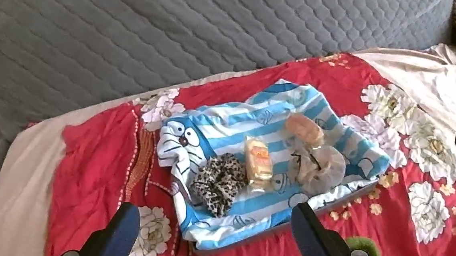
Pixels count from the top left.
Q: Which side of the image would the leopard scrunchie at (x=219, y=182) move toward on its way to the tray at (x=349, y=200), the left or the right?
A: right
Q: With the leopard scrunchie at (x=219, y=182) as the fixed target, is the wrapped bun at (x=303, y=126) moved down or up in the image?
A: down
Q: with the tray at (x=349, y=200) as reference, is the wrapped bun at (x=303, y=126) up or down in the image
A: up
Q: The blue striped cartoon cloth at (x=221, y=114) stays put; if you carried the beige scrunchie at (x=322, y=168) there, would you move it right or left across the image?
A: left
Q: To get to the wrapped bun at (x=303, y=126), must the leopard scrunchie at (x=219, y=182) move right or left in the picture?
A: right
Q: Can you confirm whether the leopard scrunchie at (x=219, y=182) is narrower than 20 centimetres? (yes/no)
A: yes
Q: For the yellow wrapped snack at (x=259, y=166), the stationary target, which direction must the tray at (x=349, y=200) be moved horizontally in the image?
A: left
